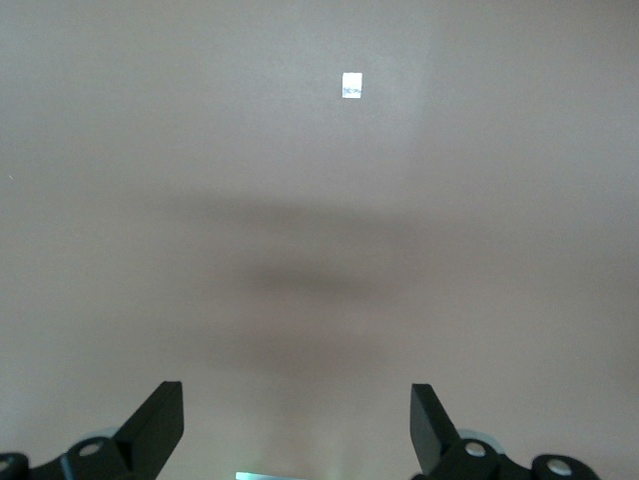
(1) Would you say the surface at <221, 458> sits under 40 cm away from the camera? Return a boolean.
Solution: false
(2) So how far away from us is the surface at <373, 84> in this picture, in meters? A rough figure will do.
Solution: 0.49
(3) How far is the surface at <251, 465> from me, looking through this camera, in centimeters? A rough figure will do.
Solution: 67
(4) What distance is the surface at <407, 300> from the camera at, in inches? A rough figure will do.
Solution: 23
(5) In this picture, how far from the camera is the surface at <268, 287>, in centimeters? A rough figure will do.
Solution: 57
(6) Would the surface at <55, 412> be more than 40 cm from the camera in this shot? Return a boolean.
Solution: true
